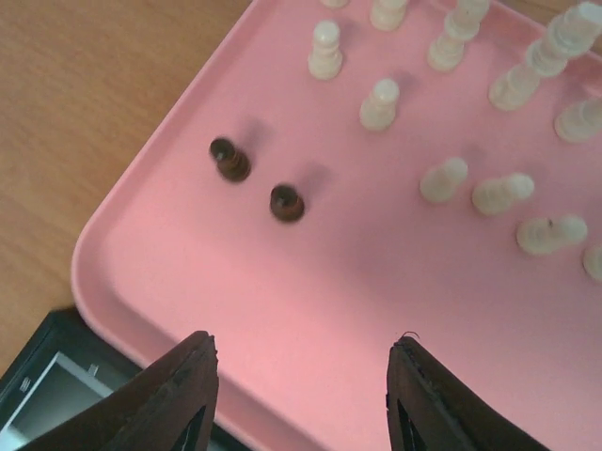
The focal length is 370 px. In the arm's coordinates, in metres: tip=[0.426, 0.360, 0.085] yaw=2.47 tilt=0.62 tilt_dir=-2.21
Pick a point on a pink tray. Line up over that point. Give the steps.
Pink tray: pixel (133, 272)
Spot straight below the gripper: (310, 327)
Offset right in the picture ≈ -0.080 m
Offset up in the picture ≈ 0.023 m
Picture right, in the arm's axes = (cos(yaw), sin(yaw)) = (cos(2.47), sin(2.47)) = (-0.783, 0.622)
Picture up, in the arm's axes = (-sin(yaw), cos(yaw)) = (-0.622, -0.783)
Move = offset right × picture right + offset up × picture up = -0.080 × (-0.783, 0.622) + 0.023 × (-0.622, -0.783) = (0.048, -0.068) m
New position = tip + move = (0.426, 0.360) + (0.048, -0.068) = (0.474, 0.292) m
Distance to move = √(0.048² + (-0.068)²) = 0.083 m
Lined up to begin with (within 0.02 m)? 0.083 ≥ 0.02, so no
